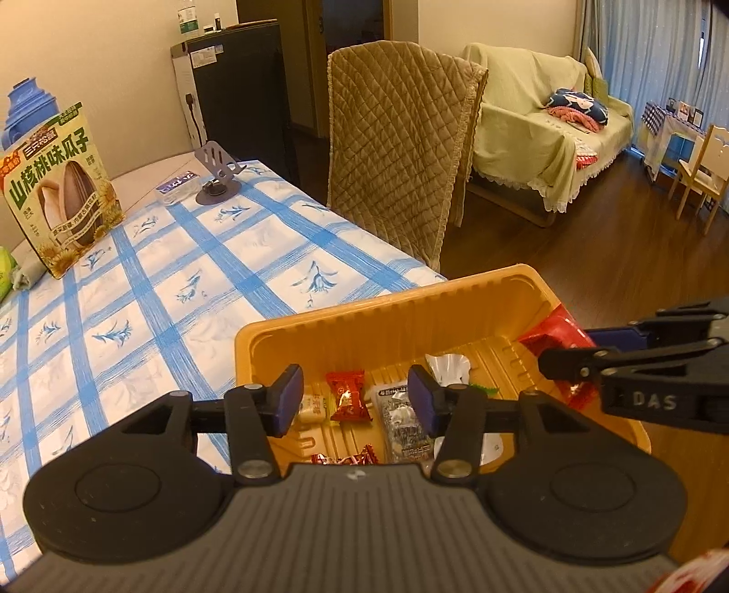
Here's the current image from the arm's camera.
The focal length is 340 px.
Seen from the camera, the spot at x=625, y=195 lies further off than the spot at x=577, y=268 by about fifty-six centimetres.
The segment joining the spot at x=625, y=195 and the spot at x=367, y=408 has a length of two hundred ninety-three centimetres.
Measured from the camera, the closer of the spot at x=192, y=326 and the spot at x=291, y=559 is the spot at x=291, y=559.
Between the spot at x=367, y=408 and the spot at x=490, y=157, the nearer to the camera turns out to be the spot at x=367, y=408.
